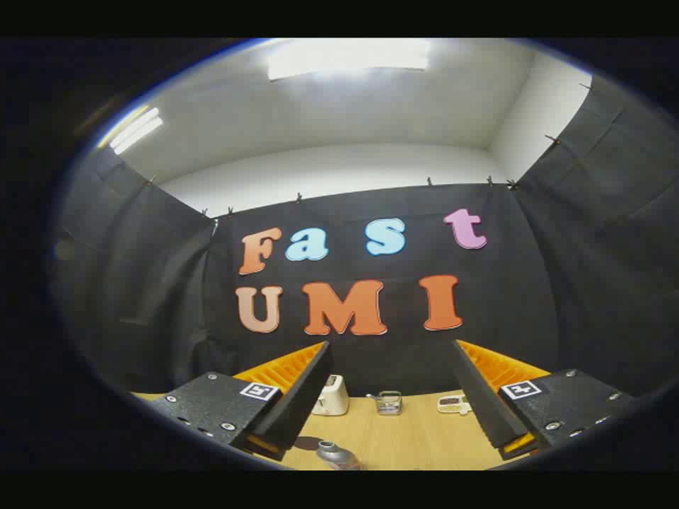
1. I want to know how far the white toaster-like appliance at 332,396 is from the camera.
71.9 cm.
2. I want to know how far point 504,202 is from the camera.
108.9 cm.
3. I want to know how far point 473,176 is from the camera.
171.8 cm.
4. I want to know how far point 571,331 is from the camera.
62.7 cm.
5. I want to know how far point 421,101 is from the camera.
149.9 cm.
